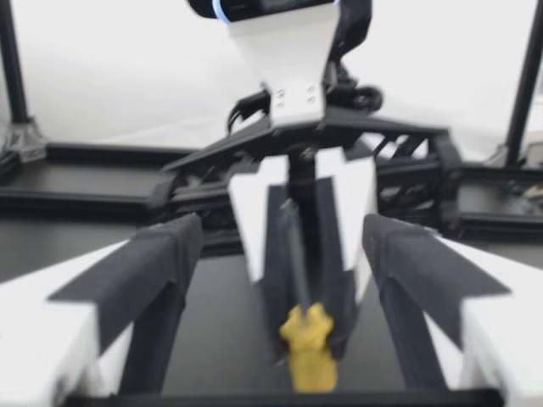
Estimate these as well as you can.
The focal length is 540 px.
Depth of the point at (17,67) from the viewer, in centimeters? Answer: 76.4 centimeters
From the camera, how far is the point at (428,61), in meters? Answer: 0.801 meters
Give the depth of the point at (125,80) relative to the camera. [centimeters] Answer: 83.8 centimeters
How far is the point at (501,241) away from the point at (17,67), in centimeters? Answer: 68.7 centimeters
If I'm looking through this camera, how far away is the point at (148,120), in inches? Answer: 34.5 inches
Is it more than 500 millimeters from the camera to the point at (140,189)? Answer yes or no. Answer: yes
